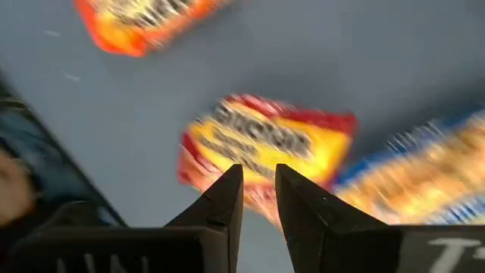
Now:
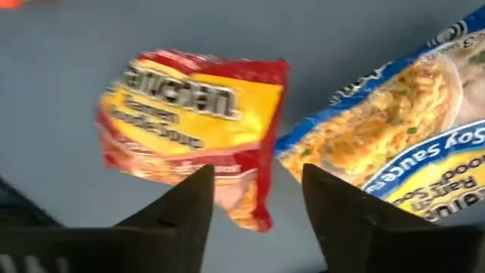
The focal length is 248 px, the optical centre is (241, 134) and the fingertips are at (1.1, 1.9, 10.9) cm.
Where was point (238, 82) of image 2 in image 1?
[310, 127]
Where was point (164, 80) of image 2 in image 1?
[249, 120]
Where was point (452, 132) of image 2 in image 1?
out of view
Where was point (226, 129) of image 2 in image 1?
[297, 164]
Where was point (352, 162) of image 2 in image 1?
[404, 202]
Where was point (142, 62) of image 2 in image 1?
[231, 104]
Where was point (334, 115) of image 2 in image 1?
[389, 160]
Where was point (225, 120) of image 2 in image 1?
[297, 157]
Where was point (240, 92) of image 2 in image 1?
[312, 136]
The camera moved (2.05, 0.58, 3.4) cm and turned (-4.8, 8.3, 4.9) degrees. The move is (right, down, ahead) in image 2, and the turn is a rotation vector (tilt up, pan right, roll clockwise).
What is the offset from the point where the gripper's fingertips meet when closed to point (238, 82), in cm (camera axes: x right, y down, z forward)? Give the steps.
Match in image 1: (310, 127)
Lens distortion: small
Without the rotation = (310, 127) rotated by (4.8, -8.3, -4.9) degrees = (271, 102)
Parallax in x = 271 - 238 = 33 px
Pixels from centre = 271 - 241 = 30 px
Depth = (focal length * move right - pixels from centre * move ahead) / parallax = (248 * 2.05 - 30 * 3.4) / 33 = (508.4 - 102) / 33 = 406.4 / 33 = 12.3 cm
Right of the camera = (x - centre x) * depth / focal length = (238 - 241) * 12.3 / 248 = -0.1 cm
Down from the camera = (y - centre y) * depth / focal length = (82 - 134) * 12.3 / 248 = -2.6 cm
From the fingertips = (right, down, depth) - fingertips = (-0.1, -2.6, 12.3) - (1.1, 1.9, 10.9) = (-1.2, -4.5, 1.4) cm
Would the fingertips close on that exact spot? no
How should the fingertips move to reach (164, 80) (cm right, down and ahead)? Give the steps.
Match in image 1: (249, 120)
Lens distortion: small
Without the rotation = (249, 120) rotated by (4.8, -8.3, -4.9) degrees = (211, 100)
Parallax in x = 211 - 164 = 47 px
Pixels from centre = 211 - 241 = -30 px
Depth = (focal length * move right - pixels from centre * move ahead) / parallax = (248 * 2.05 - (-30) * 3.4) / 47 = (508.4 - (-102)) / 47 = 610.4 / 47 = 13.0 cm
Right of the camera = (x - centre x) * depth / focal length = (164 - 241) * 13.0 / 248 = -4.0 cm
Down from the camera = (y - centre y) * depth / focal length = (80 - 134) * 13.0 / 248 = -2.8 cm
From the fingertips = (right, down, depth) - fingertips = (-4.0, -2.8, 13.0) - (1.1, 1.9, 10.9) = (-5.1, -4.7, 2.1) cm
Would the fingertips close on that exact spot? no
